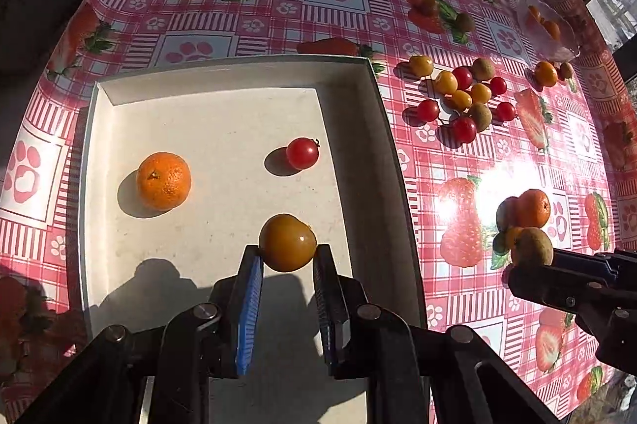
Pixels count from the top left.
Operator: Is the brown round fruit @ (x=286, y=240) too wide for the jaws at an opening of 0.43in?
[a] Yes
[b] No
Robot: [a]
Operator: To end up at the brown round fruit @ (x=286, y=240), does the cherry tomato @ (x=464, y=76) have to move farther from the camera or closer to it?
[a] farther
[b] closer
Robot: [b]
Operator: If the brown round fruit @ (x=286, y=240) stays put, which way does the cherry tomato @ (x=464, y=76) go to reach it, right or left?
[a] left
[b] right
Robot: [a]
Operator: To reach the white tray @ (x=224, y=114), does the cherry tomato @ (x=464, y=76) need to go left or right, judging by the image?
[a] left
[b] right
Robot: [a]
Operator: Which is true of the brown round fruit @ (x=286, y=240) compared with the white tray @ (x=224, y=114): it is farther from the camera, or it is closer to the camera?
[a] farther
[b] closer
Robot: [b]
Operator: To reach the brown round fruit @ (x=286, y=240), which vertical direction in the picture must the white tray @ (x=224, y=114) travel?
[a] down
[b] up
Robot: [a]
Operator: In the displayed image, does the cherry tomato @ (x=464, y=76) lie down or up relative to the brown round fruit @ (x=286, y=240)?
[a] down
[b] up
Robot: [b]
